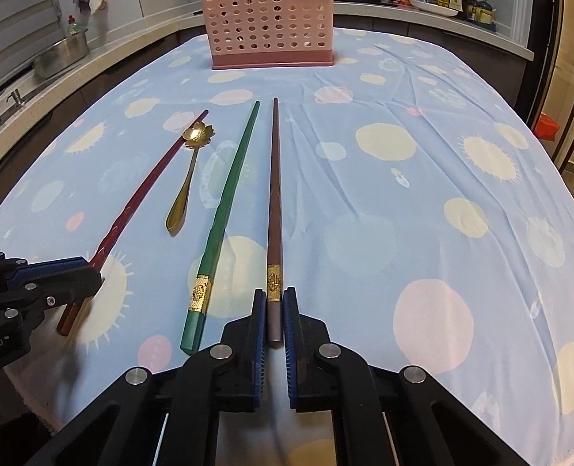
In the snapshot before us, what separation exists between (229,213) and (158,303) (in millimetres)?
68

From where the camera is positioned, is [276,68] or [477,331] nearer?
[477,331]

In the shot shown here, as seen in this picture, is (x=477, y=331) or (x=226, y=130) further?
(x=226, y=130)

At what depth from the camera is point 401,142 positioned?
0.206 m

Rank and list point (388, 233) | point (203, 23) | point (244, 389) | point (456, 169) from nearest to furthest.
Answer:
point (244, 389) → point (388, 233) → point (456, 169) → point (203, 23)

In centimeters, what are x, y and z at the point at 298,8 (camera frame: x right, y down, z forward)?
(1.8, -29.5, 27.1)

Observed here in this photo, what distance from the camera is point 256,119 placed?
238 mm

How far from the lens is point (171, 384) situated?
0.069 metres

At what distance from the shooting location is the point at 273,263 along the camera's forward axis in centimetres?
13.9

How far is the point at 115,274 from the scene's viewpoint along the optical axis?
0.141 metres

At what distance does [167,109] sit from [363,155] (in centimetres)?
22.8

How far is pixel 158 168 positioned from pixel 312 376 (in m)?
0.195

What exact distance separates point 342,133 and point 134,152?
191mm

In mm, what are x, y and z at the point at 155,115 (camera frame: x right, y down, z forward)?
(-150, -136, 268)

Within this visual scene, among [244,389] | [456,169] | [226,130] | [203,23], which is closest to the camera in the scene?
[244,389]

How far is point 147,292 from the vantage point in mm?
134

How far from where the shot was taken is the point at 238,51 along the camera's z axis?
0.331 m

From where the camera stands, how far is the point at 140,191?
0.186 meters

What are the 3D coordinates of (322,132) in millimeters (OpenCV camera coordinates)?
(30, -84, 217)

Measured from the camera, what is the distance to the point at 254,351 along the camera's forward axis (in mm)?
83

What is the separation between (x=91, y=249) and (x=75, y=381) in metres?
0.091

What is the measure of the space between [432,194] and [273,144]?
0.411 ft

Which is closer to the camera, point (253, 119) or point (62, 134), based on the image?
point (253, 119)
